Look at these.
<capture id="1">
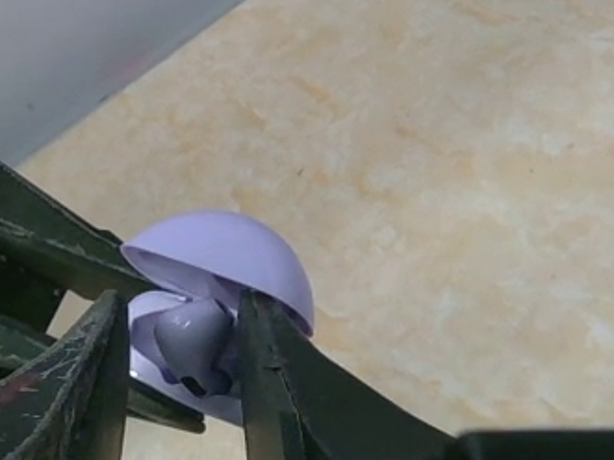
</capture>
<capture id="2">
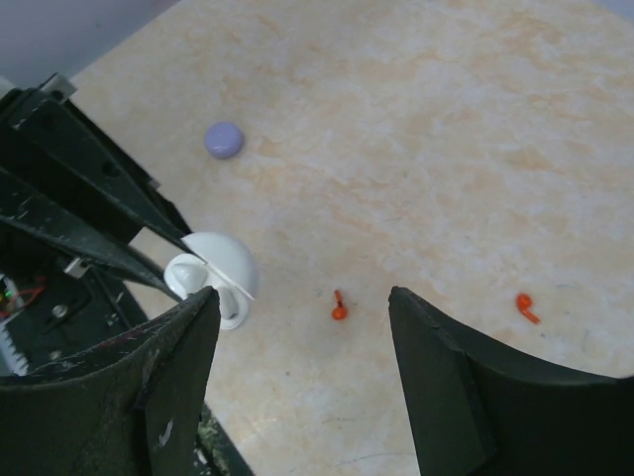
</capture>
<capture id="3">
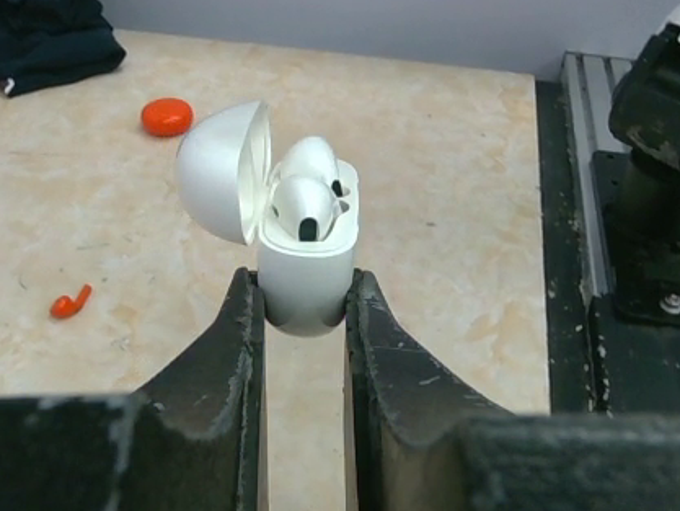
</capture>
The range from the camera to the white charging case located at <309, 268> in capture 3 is 0.12 m.
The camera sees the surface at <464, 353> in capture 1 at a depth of 0.45 m.
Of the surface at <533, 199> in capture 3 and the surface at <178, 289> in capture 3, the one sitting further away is the surface at <533, 199> in capture 3.
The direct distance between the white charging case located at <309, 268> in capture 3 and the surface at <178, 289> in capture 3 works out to 0.34 m.
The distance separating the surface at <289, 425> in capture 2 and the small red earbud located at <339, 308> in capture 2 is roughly 0.13 m.
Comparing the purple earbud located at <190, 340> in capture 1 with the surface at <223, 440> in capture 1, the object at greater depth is the surface at <223, 440> in capture 1.
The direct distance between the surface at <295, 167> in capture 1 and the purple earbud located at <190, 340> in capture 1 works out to 0.42 m.
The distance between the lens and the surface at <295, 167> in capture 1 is 0.56 m.
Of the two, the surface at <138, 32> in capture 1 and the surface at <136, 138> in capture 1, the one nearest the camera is the surface at <136, 138> in capture 1.
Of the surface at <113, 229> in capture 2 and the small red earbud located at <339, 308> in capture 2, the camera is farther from the small red earbud located at <339, 308> in capture 2.
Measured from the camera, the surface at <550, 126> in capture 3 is 0.63 m away.
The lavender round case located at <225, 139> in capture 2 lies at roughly 0.49 m from the camera.
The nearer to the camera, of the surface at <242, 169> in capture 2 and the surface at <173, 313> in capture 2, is the surface at <173, 313> in capture 2.
